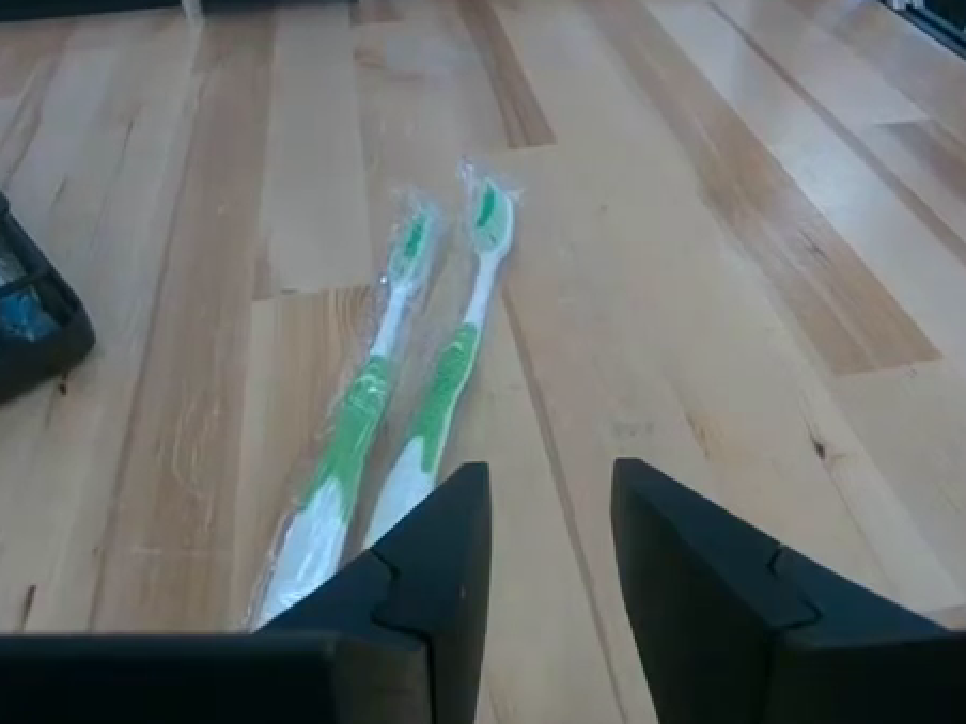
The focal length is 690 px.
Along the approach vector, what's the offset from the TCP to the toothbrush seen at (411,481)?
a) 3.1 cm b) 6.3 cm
b)
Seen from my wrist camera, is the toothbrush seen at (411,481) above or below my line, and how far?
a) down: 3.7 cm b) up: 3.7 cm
a)
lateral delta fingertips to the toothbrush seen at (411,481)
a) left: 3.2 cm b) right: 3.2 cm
a)
